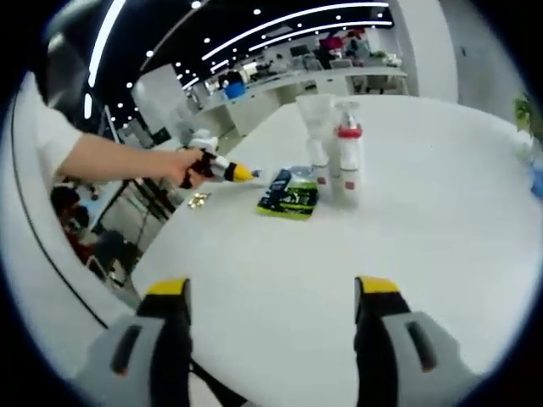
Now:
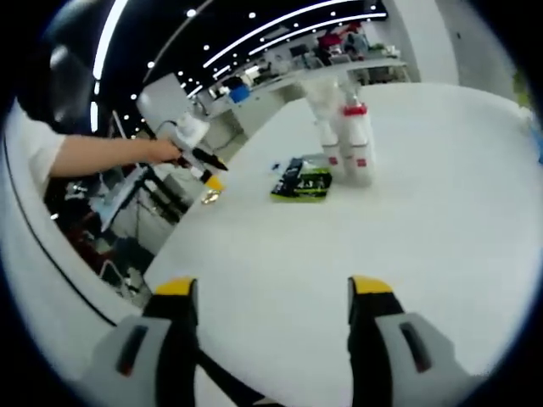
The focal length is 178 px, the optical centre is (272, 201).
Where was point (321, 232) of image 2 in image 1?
[303, 250]
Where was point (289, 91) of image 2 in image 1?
[285, 90]
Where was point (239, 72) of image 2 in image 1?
[237, 67]
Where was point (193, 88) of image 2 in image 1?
[189, 80]
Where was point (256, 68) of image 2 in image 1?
[255, 64]
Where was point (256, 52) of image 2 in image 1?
[256, 48]
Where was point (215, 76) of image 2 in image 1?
[212, 70]
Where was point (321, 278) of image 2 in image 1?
[300, 295]
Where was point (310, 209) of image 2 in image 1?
[294, 225]
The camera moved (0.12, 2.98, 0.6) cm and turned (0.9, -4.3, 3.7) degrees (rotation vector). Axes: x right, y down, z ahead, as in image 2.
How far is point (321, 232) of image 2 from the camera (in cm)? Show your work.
Match in image 1: (303, 250)
Lens distortion: small
Corrected for the turn = (303, 250) rotated by (-0.9, 4.3, -3.7) degrees = (320, 251)
Disparity in y = 251 - 232 = 19 px
Pixels from centre = 251 - 201 = 50 px
Depth = (focal length × move down - pixels from centre × move ahead) / disparity = (178 × 2.98 - 50 × 0.6) / 19 = (530.44 - 30) / 19 = 500.44 / 19 = 26.3 cm
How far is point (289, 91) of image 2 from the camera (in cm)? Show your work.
Match in image 1: (285, 90)
Lens distortion: too large to triangulate
Estimated depth ≈ 274.3 cm
